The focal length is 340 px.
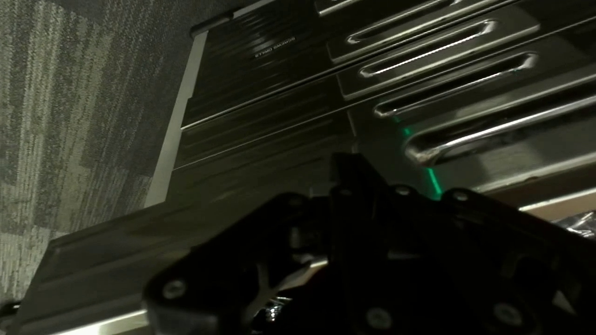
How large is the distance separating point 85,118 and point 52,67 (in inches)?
8.79

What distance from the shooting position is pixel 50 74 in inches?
46.69

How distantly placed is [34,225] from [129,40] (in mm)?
1276

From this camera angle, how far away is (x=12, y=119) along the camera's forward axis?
51.64 inches

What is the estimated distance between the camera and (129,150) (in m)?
1.461

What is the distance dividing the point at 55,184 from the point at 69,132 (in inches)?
13.94

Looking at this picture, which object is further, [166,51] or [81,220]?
[81,220]

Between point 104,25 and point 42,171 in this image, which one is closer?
point 104,25

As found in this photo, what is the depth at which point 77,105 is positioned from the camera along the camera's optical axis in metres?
1.286

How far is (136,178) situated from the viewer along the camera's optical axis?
5.188 ft

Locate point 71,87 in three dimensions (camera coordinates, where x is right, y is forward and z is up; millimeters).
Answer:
(-819, 1229, 295)

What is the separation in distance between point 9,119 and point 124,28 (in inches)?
25.43

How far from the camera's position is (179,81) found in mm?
1244

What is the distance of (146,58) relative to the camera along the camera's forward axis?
3.857 ft

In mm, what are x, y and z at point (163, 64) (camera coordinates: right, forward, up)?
(-477, 1197, 365)

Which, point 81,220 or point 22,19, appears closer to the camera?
point 22,19

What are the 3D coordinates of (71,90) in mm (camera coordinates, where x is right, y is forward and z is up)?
(-822, 1235, 286)

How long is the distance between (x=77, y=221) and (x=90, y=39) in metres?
1.072

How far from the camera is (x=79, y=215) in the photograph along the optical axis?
1.748 metres

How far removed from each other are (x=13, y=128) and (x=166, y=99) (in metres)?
0.629

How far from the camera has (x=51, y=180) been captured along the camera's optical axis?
5.114ft
